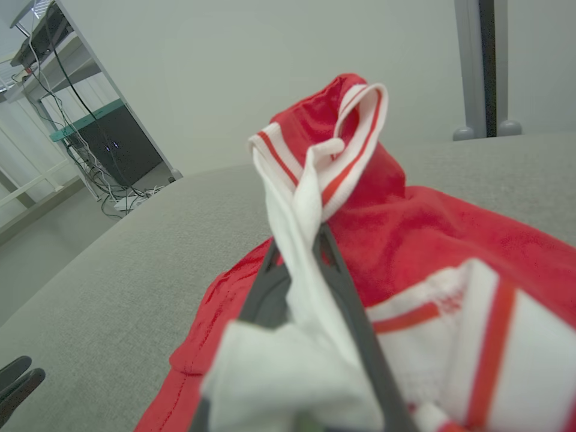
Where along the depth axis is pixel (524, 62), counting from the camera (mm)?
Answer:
I'd say 446 mm.
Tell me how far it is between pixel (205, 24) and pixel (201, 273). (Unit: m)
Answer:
Roughly 0.646 m.
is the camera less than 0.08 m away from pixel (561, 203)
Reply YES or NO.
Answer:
NO
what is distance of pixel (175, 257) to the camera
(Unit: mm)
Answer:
About 337 mm from the camera.
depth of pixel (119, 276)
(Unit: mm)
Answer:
About 355 mm.
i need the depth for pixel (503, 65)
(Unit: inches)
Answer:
18.2 in.
